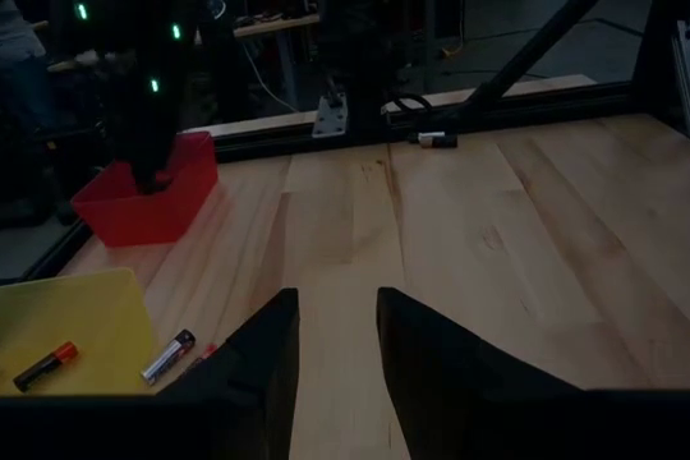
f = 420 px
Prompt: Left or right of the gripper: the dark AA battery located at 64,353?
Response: Left, as far as I can tell.

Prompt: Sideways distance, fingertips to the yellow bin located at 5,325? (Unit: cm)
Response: Something like 27.7 centimeters left.

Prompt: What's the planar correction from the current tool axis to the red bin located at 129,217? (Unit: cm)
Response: Move the gripper 21.0 centimeters left and 9.0 centimeters down.

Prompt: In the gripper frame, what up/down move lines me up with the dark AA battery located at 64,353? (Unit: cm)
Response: You'd move 15.9 centimeters down.

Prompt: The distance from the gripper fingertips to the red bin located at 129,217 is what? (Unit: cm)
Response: Approximately 42.4 centimeters.

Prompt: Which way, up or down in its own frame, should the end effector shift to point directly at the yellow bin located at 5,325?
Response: Shift down.

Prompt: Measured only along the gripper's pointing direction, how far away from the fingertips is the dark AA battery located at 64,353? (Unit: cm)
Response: Close to 19.5 centimeters.

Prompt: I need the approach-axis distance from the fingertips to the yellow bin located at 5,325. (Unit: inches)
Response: Around 8.7 inches forward.

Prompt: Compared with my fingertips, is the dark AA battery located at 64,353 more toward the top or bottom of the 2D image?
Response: The dark AA battery located at 64,353 is nearer the bottom of the 2D image than the fingertips.

